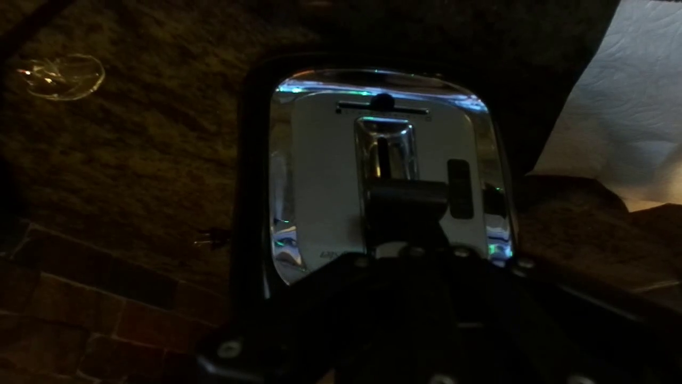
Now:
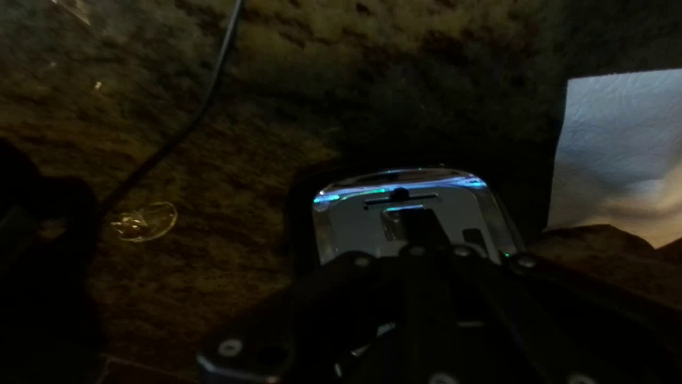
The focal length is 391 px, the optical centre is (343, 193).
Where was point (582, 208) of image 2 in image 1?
[575, 158]
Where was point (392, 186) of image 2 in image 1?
[376, 90]
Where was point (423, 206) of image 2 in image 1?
[408, 121]
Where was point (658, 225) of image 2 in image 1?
[644, 189]
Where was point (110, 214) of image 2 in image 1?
[16, 57]
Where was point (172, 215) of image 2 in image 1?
[99, 75]
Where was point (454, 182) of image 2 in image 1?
[451, 100]
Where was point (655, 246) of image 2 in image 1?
[630, 209]
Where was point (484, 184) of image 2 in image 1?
[485, 110]
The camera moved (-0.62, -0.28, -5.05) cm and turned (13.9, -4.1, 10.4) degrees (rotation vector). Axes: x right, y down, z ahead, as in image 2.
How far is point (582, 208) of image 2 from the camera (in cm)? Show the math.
Match in image 1: (575, 158)
Lens distortion: small
With the camera's turn undone = (575, 158) rotated by (-13.9, 4.1, -10.4) degrees = (611, 208)
Disparity in x = 611 − 582 = 29 px
Pixels from centre = 611 − 343 = 268 px
Depth = (focal length × move right − pixels from centre × move ahead) ÷ disparity = (391 × (-0.62) − 268 × (-5.05)) ÷ 29 = (-242.42 − (-1353.4)) ÷ 29 = 1110.98 ÷ 29 = 38.3 cm
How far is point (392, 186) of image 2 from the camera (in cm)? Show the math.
Match in image 1: (376, 90)
Lens distortion: small
With the camera's turn undone = (376, 90) rotated by (-13.9, 4.1, -10.4) degrees = (393, 180)
Disparity in y = 180 − 186 = -6 px, too small to triangulate
Estimated depth ≈ 28.4 cm
